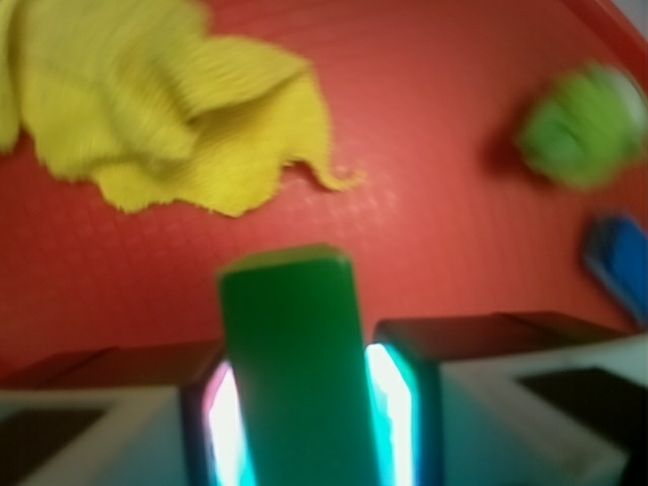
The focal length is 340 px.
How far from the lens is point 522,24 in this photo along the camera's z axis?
14.1cm

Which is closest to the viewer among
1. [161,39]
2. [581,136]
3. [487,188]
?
[161,39]

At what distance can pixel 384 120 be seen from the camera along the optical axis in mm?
134

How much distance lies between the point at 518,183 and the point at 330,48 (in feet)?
0.32

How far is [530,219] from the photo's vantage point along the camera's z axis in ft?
0.49

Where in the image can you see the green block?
[293,366]

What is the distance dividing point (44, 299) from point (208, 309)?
0.07 metres

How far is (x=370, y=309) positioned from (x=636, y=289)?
12.2cm

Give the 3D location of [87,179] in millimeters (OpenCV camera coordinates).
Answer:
(-89, -24, 118)

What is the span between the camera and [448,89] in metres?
0.14

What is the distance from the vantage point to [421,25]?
13.3 centimetres

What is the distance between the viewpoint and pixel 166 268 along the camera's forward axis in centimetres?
12.6

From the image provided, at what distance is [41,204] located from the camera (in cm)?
11.7

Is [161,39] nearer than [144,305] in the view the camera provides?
Yes

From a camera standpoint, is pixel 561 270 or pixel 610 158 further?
pixel 561 270

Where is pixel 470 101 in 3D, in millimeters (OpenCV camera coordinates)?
(61, -59, 139)

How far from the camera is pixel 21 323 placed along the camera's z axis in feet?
0.39

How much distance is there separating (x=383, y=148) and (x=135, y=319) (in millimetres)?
119
